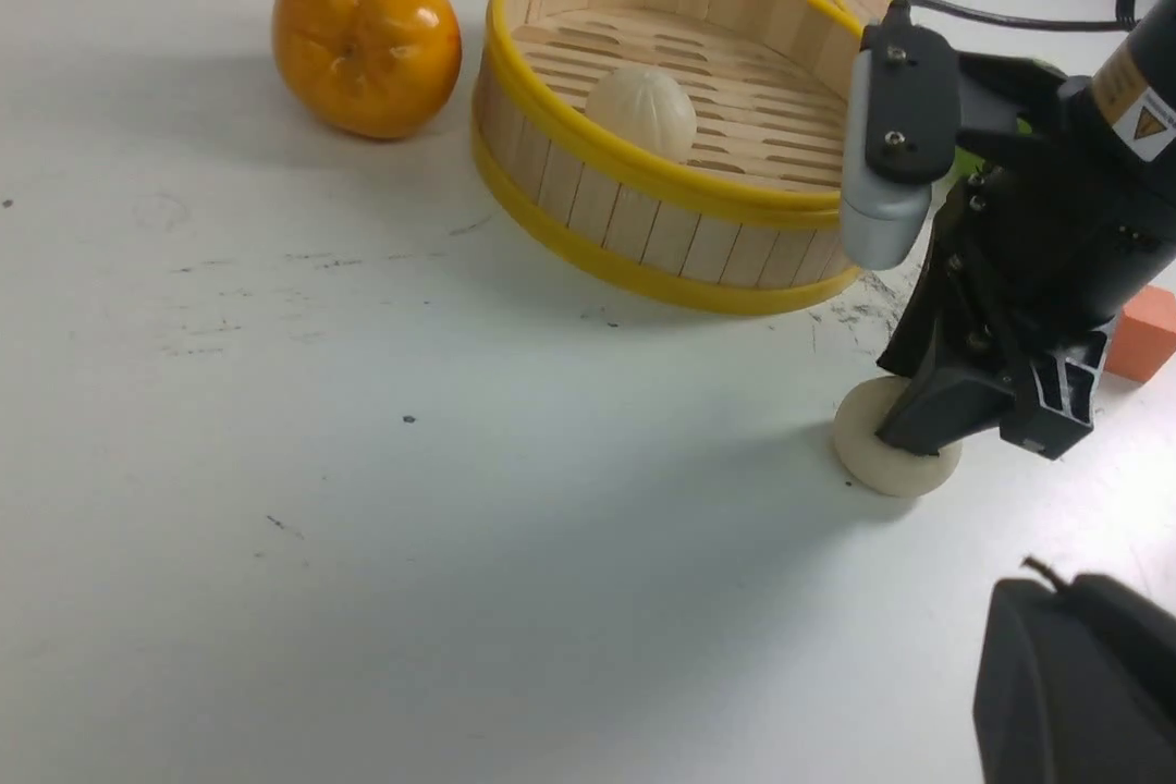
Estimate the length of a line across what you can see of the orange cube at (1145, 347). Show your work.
Actual span ≈ 5.0 cm
Edge pixels: (1134, 381), (1166, 290)
Span in the image = √((1166 − 1134)² + (381 − 290)²) = 96 px
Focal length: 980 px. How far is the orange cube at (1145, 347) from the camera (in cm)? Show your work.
Distance from the camera = focal length × actual span ÷ span in the image = 980 × 5.0 ÷ 96 = 51.0 cm
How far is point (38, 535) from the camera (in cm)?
30.3
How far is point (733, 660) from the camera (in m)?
0.340
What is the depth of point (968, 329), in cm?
33.6
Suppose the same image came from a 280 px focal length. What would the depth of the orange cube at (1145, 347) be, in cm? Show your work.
Distance from the camera = focal length × actual span ÷ span in the image = 280 × 5.0 ÷ 96 = 14.6 cm
